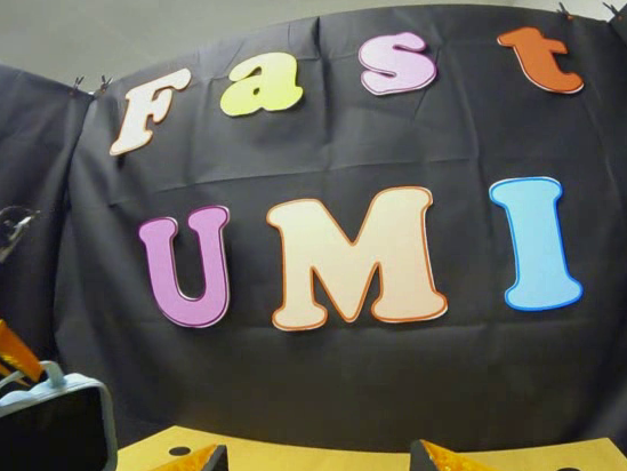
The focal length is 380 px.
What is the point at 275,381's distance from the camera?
2.379ft

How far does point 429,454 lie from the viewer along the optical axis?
113 mm

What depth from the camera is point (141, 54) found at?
4.436ft

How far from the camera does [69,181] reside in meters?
1.03

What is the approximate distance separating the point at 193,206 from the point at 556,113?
949 millimetres

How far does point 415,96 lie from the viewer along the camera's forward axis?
863 mm

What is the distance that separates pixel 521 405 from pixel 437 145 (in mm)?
670

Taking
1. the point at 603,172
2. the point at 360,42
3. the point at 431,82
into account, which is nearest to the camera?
the point at 603,172

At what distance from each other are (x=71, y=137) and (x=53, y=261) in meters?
0.52

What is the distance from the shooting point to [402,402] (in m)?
0.64

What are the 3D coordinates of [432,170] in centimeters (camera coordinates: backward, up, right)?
(-78.0, 17.1, 26.2)

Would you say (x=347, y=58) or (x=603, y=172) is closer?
(x=603, y=172)

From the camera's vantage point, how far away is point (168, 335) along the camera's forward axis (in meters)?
0.81

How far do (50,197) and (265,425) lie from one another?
39.71 inches

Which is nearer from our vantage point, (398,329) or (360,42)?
(398,329)

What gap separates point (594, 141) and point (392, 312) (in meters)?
0.69

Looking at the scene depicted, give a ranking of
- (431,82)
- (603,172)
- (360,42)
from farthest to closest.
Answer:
(360,42)
(431,82)
(603,172)

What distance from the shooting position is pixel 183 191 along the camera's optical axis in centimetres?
91.0

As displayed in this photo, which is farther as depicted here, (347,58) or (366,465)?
(347,58)

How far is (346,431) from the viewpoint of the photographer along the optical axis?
66.6 centimetres

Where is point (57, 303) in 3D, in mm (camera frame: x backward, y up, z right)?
(-879, -193, -768)

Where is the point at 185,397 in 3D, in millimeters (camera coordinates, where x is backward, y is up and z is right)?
(-784, -444, -326)

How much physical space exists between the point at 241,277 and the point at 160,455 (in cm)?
51.5
